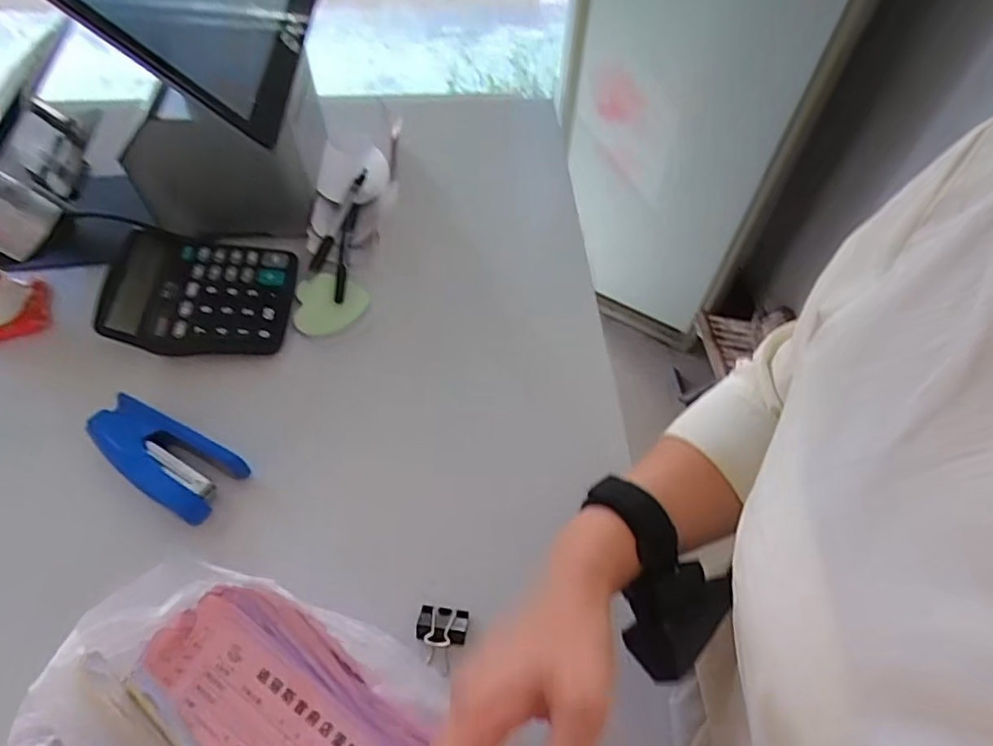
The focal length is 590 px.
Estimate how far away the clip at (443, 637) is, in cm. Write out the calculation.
Opposite edges: (446, 606), (447, 675)
Actual size: about 4.4 cm
Size in the image = sqrt((447 - 446)^2 + (675 - 606)^2) = 69 px
Distance from the camera = focal length * actual size / size in the image = 590 * 4.4 / 69 = 37.6 cm
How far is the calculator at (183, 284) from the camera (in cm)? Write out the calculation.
Opposite edges: (103, 284), (290, 315)
Actual size: about 16.6 cm
Size in the image = sqrt((290 - 103)^2 + (315 - 284)^2) = 190 px
Distance from the camera = focal length * actual size / size in the image = 590 * 16.6 / 190 = 51.5 cm
